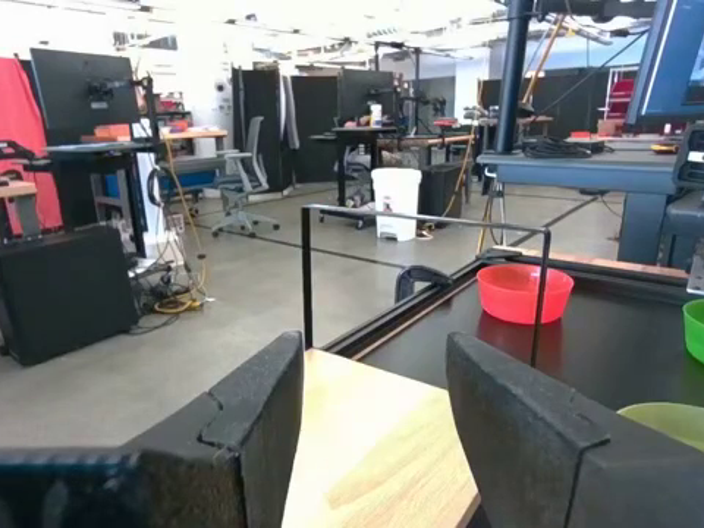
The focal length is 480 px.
Query: What distance is the shelf seen at (371, 439) from the camera at in meters? Return JSON.
Result: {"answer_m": 0.31}
Query: What's the straight distance from the shelf seen at (371, 439) over to the spot at pixel (291, 69) in meters? Return JSON.
Result: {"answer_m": 5.78}
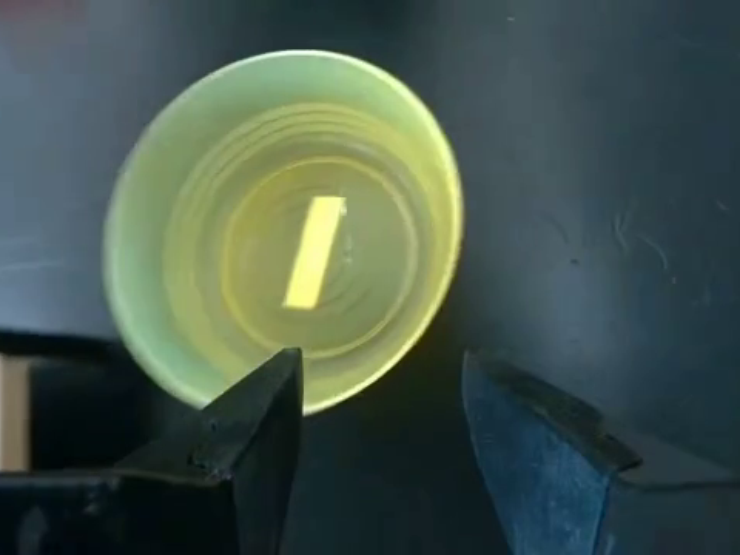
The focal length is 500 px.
Query: What distance is the yellow bowl seen at (285, 250) from the camera at in meters? Return JSON.
Result: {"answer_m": 0.21}
Query: What's the straight distance from the yellow bowl seen at (285, 250) over to the spot at pixel (441, 90) in meters? Return JSON.
Result: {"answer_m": 0.09}
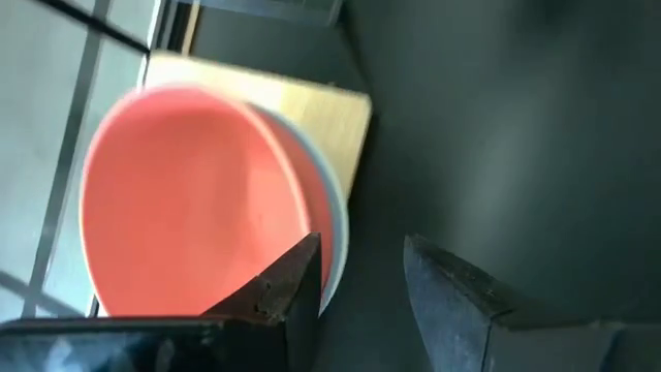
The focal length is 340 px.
Query: What distance is the red bowl seen at (191, 196) from the camera at in meters? Return JSON.
Result: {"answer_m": 0.22}
Query: What's the straight distance from the spot at pixel (49, 221) over to the red bowl seen at (191, 196) in meters? Return JSON.
Result: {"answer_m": 1.70}
